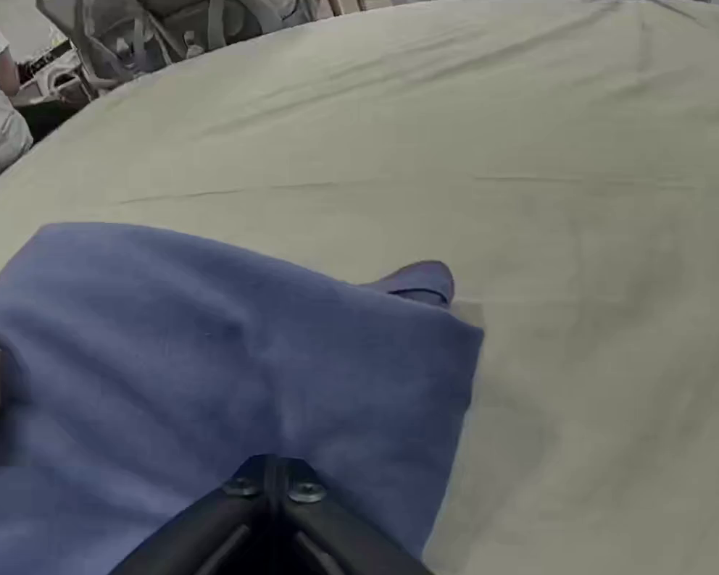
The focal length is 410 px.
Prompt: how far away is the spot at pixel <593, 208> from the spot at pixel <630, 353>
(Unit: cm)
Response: Roughly 8.3 centimetres in a straight line.

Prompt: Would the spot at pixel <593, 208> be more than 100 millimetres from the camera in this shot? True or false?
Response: True

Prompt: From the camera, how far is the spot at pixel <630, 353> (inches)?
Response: Close to 4.9 inches.

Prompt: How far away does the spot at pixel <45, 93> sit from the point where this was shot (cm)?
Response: Around 209.5 centimetres.

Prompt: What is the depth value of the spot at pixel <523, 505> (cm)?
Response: The camera is 10.0 centimetres from the spot at pixel <523, 505>.

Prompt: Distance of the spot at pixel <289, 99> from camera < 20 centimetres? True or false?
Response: False

